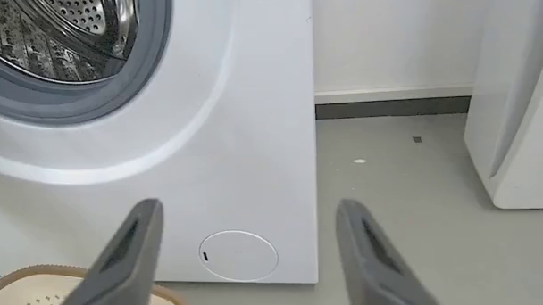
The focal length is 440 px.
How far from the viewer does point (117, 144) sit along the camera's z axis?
1.746 ft

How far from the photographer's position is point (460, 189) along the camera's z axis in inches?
32.64

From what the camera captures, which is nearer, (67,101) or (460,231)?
(67,101)

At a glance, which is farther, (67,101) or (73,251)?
(73,251)

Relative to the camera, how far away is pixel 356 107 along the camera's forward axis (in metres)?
1.029

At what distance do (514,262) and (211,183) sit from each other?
48.5 cm

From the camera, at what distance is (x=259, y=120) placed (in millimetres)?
482

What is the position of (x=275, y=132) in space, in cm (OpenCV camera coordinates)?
(0.3, -2.2, 48.9)

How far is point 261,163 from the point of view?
0.514 metres

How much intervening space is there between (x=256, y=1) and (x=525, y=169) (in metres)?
0.525

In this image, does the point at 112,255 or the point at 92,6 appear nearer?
the point at 112,255

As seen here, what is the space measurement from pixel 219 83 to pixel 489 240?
1.719ft

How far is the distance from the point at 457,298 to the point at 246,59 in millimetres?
465

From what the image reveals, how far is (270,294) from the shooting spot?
26.14 inches

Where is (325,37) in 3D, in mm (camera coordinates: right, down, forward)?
(108, -233, 928)

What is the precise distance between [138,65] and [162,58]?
2.6 centimetres

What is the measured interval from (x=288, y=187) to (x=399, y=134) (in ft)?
1.739

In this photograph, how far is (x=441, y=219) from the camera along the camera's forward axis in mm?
768

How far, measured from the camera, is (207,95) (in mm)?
485

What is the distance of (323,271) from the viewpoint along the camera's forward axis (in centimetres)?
69.2

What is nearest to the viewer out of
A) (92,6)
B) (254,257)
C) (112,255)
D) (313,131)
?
(112,255)

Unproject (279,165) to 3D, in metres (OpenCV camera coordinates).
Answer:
(0.009, 0.015, 0.514)

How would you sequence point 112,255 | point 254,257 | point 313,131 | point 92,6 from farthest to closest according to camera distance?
point 92,6, point 254,257, point 313,131, point 112,255
